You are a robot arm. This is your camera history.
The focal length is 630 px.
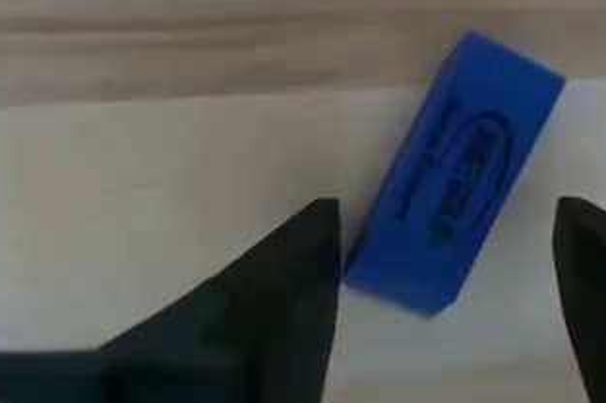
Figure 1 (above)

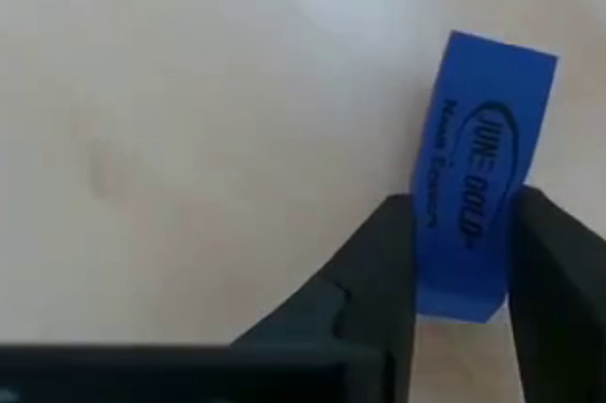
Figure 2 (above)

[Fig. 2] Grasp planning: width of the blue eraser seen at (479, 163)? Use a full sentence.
In reality, the blue eraser seen at (479, 163) is 17 millimeters wide.
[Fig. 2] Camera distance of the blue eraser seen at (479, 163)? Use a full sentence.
The range from the camera to the blue eraser seen at (479, 163) is 105 millimeters.
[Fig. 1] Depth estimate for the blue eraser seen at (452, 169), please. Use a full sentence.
The distance between the lens and the blue eraser seen at (452, 169) is 103 millimeters.
